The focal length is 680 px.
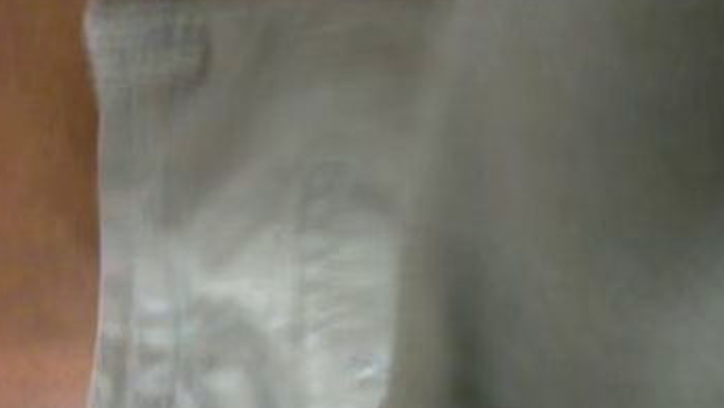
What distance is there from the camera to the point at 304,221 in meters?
0.291

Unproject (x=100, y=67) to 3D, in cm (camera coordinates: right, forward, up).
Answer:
(-12.1, 33.8, 6.4)

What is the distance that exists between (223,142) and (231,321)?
0.260 ft

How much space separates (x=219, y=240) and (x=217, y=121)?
0.053 m

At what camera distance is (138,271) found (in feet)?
1.095

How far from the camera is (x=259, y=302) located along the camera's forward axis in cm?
30.4

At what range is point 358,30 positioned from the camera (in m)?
0.277

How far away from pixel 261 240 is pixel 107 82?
4.35 inches

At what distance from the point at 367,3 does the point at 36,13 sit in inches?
7.14

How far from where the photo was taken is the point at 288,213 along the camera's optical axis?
29.5 centimetres

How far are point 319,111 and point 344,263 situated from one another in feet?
0.210

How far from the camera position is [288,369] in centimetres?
30.1

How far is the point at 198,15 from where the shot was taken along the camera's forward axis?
31.3 centimetres

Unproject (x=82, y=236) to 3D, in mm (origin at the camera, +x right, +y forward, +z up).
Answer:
(-134, 353, -15)

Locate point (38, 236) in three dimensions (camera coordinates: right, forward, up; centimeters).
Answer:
(-16.0, 36.7, -1.6)

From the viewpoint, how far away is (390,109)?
0.893ft

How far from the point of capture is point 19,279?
375 mm
